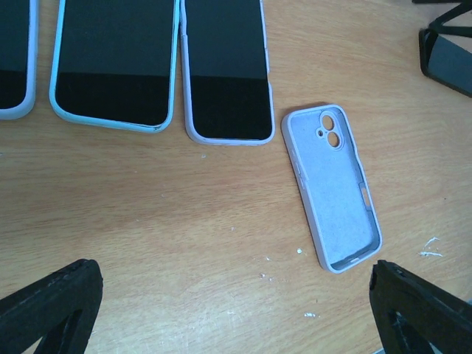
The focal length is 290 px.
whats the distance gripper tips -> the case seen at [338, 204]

20.7 centimeters

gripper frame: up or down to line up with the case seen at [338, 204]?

down

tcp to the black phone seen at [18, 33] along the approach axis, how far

11.3 centimeters

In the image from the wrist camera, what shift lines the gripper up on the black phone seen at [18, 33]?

12.8 centimeters left; 7.3 centimeters up

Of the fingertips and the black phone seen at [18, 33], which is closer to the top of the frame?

the black phone seen at [18, 33]

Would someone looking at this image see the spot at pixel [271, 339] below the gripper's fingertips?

yes

